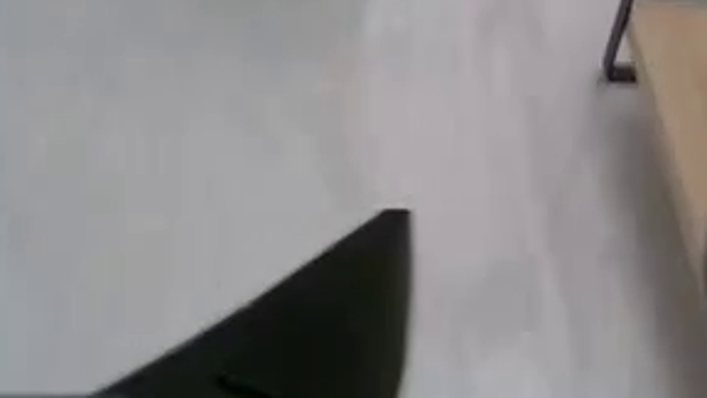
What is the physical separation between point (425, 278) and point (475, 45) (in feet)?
0.422

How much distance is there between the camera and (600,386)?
11.23 inches

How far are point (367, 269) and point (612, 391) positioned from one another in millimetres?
226

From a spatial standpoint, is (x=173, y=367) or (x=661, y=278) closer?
(x=173, y=367)

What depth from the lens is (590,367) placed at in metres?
0.290

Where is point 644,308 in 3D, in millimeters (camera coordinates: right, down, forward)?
(113, 43, 300)

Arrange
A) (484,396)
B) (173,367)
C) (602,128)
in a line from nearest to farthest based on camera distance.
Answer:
(173,367) < (484,396) < (602,128)

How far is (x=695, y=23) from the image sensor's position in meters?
0.320

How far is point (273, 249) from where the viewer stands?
323 millimetres

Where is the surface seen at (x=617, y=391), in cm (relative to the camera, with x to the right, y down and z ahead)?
(9.5, 7.0, 28.4)

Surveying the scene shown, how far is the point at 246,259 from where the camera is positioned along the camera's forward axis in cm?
32.1

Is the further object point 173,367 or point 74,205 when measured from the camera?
point 74,205

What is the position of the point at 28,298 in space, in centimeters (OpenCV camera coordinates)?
(-11.4, 3.4, 31.6)

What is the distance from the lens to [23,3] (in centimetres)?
40.3

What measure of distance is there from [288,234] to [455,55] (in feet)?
0.397

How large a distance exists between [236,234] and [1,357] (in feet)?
0.286

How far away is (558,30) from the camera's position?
1.263 feet

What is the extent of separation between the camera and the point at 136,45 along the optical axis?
38.5 cm

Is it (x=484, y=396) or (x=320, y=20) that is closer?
(x=484, y=396)

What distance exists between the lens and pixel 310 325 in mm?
74

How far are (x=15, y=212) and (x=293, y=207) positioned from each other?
0.345 ft

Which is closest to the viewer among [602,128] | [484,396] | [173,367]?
[173,367]

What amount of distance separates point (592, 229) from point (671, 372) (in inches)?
2.54
